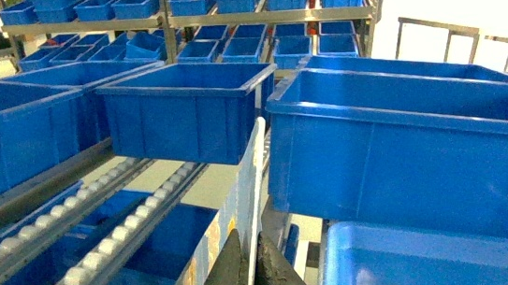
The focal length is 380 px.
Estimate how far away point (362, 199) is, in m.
0.486
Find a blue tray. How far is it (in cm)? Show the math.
Position in the image: (205, 100)
Edge pixels: (106, 111), (255, 114)
Size in pixels = sqrt((255 - 106)^2 + (114 - 111)^2) = 149 px
Physical size ≈ 32.2 cm
Depth = focal length * physical size / size in pixels = 380 * 32.2 / 149 = 82.1 cm
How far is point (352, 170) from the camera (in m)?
0.476
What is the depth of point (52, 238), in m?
0.614
